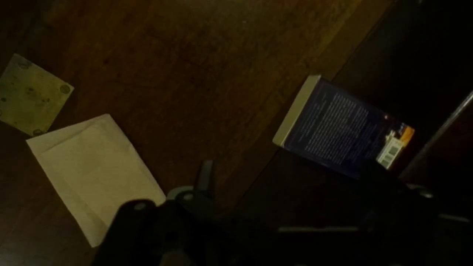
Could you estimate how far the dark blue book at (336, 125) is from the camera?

~358 mm

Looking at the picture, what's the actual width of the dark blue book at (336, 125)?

~100 mm

